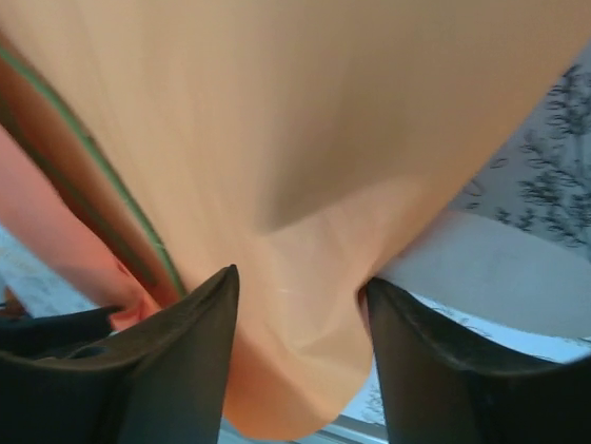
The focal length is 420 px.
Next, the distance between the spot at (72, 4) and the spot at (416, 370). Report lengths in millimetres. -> 201mm
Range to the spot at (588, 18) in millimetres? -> 85mm
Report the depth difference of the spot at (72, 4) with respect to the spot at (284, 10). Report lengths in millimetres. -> 61mm
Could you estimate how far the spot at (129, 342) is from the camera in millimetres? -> 81mm
